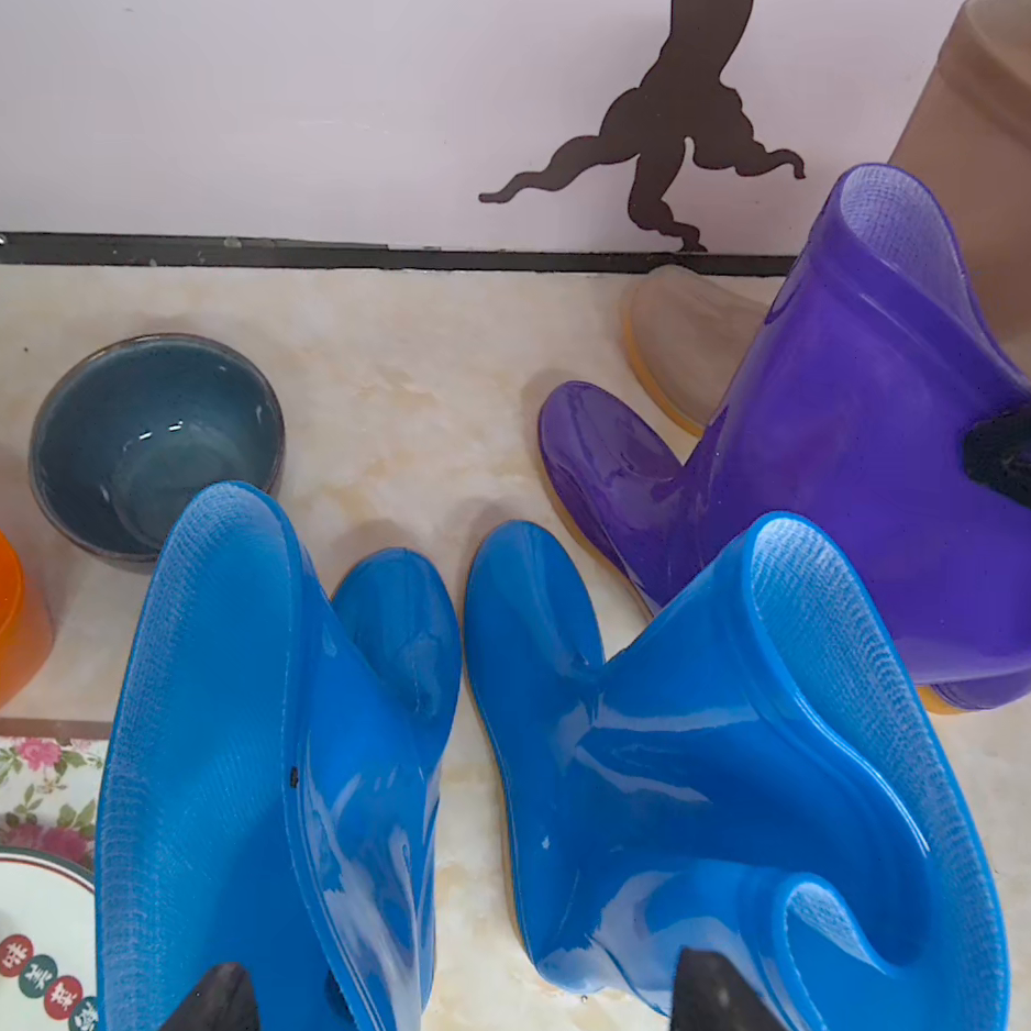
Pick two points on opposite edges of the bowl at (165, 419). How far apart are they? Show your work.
Physical span ~ 14.1 cm
Edges: (40, 503), (263, 377)
Span in the image = sqrt((263 - 40)**2 + (503 - 377)**2) = 256 px
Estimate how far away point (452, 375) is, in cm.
53.3
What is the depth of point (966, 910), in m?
0.169
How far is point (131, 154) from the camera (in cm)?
51.1
